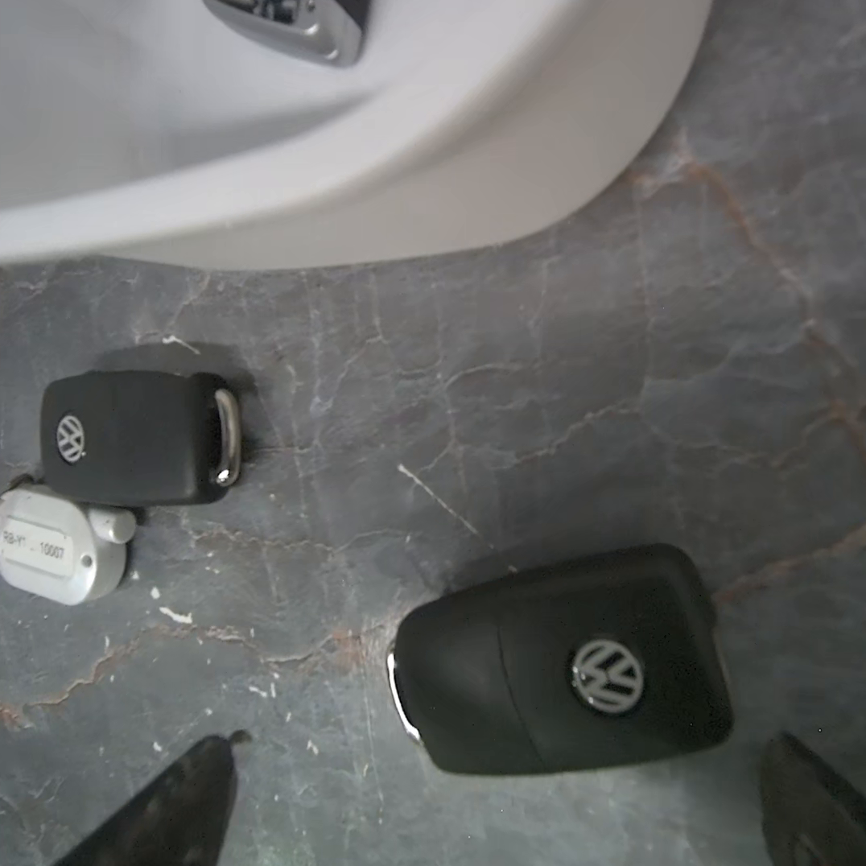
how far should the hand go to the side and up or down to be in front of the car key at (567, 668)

right: 1.1 cm, up: 1.1 cm

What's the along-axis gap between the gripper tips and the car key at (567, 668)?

0.6 cm

